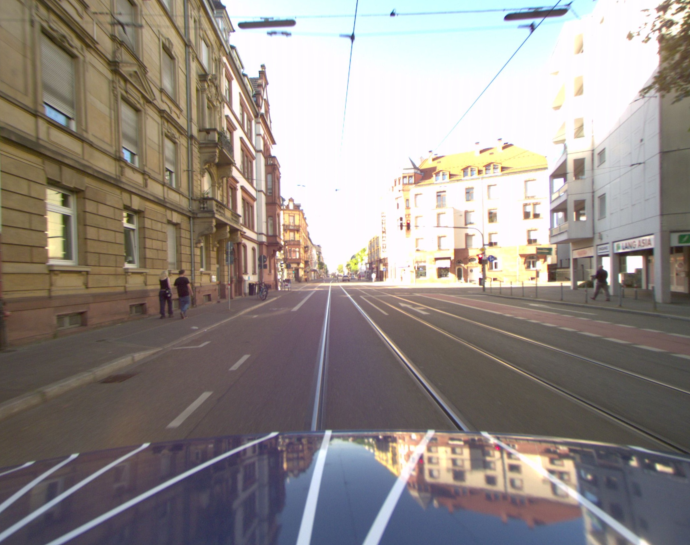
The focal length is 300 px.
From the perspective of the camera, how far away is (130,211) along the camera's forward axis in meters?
10.1

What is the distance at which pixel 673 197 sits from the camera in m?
14.2

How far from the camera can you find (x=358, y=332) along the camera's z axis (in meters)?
8.67

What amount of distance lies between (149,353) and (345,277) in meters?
72.7

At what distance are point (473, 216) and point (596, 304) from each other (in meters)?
33.6

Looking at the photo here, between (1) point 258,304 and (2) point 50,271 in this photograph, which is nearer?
(2) point 50,271

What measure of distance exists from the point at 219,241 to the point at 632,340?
17169mm

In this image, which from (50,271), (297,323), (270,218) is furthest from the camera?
(270,218)

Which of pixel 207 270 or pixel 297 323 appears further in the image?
pixel 207 270

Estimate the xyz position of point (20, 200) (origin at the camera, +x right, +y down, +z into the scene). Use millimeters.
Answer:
(-7278, -1606, 6411)

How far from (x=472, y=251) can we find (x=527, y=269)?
7.47 m

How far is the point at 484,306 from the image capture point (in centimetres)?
1532

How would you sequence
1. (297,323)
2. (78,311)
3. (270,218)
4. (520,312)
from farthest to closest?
(270,218) → (520,312) → (297,323) → (78,311)

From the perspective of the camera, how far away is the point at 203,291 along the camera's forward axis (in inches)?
599

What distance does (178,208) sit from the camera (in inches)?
523

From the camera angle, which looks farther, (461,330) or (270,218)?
(270,218)

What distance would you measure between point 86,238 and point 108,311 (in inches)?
88.4

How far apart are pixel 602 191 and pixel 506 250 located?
26.0 meters

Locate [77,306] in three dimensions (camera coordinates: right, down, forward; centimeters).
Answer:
(-717, 91, 769)

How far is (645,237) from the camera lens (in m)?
15.5

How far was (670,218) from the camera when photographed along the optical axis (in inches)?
559

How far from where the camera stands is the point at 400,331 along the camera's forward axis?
8748 mm

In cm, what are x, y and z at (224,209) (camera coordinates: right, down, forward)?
(-669, -345, 1641)
